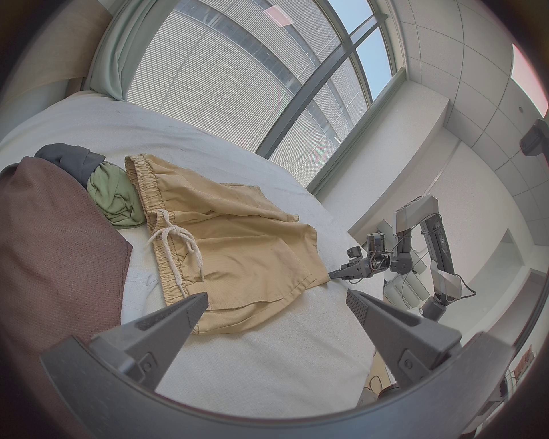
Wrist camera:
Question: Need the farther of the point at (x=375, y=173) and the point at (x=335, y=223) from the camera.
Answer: the point at (x=375, y=173)

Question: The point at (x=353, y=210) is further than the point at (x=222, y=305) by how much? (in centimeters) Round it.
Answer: 173 cm

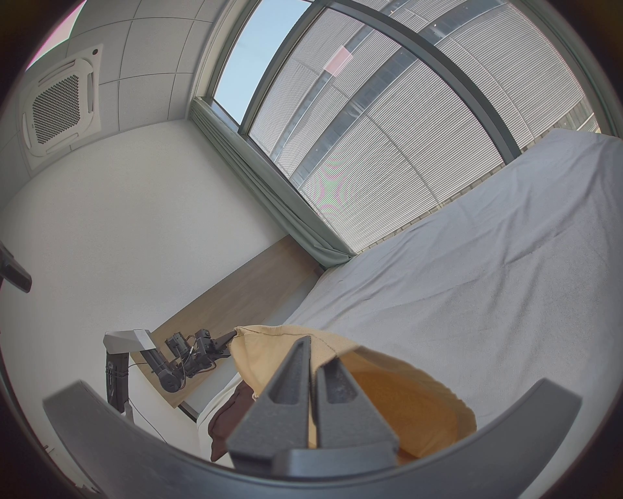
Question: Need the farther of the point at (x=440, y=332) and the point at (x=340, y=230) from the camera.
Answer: the point at (x=340, y=230)

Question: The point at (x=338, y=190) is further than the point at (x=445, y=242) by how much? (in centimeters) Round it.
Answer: 72 cm

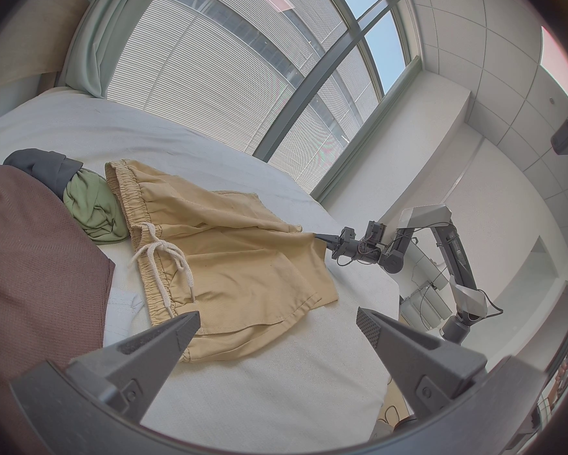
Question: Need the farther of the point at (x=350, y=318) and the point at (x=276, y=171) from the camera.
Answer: the point at (x=276, y=171)

